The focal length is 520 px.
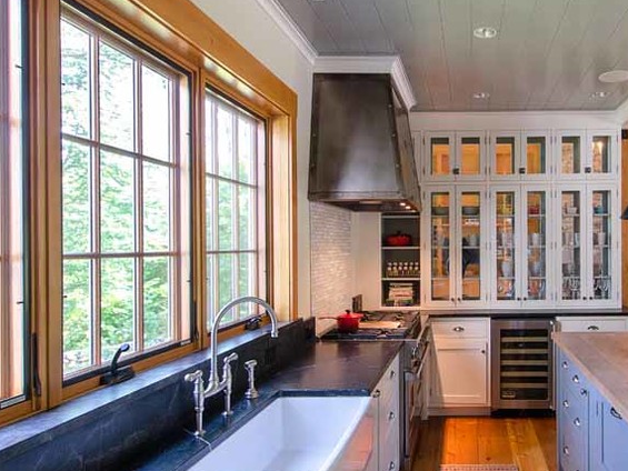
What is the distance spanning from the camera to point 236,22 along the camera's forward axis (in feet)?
7.81

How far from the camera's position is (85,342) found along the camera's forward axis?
1.67m

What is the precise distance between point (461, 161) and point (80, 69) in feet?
11.5

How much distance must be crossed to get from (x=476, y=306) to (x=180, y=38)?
3.42 meters

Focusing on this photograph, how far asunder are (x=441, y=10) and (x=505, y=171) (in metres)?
2.22

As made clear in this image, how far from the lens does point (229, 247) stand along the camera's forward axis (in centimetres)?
261

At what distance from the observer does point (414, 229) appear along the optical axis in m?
4.69

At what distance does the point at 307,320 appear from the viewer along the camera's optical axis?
3.20 meters

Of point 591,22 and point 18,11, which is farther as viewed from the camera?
point 591,22

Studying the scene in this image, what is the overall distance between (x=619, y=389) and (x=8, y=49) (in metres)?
2.18

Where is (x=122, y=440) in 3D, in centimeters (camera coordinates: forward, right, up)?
(153, -52, -57)

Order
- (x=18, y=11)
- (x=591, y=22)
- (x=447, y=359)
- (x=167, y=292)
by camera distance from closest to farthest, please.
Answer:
(x=18, y=11), (x=167, y=292), (x=591, y=22), (x=447, y=359)

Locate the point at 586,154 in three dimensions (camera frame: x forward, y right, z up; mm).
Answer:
(4327, 2442, 726)

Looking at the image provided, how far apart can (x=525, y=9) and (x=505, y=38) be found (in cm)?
38

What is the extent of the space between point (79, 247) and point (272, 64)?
155 centimetres

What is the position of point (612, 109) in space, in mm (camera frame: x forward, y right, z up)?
(4273, 2664, 1129)

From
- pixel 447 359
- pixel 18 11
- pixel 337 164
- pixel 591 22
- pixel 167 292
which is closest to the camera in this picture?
pixel 18 11

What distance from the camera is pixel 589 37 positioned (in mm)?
2839

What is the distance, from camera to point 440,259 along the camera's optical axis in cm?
459

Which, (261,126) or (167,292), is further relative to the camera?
(261,126)

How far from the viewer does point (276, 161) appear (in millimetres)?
3064

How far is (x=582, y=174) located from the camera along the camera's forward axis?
4319 mm
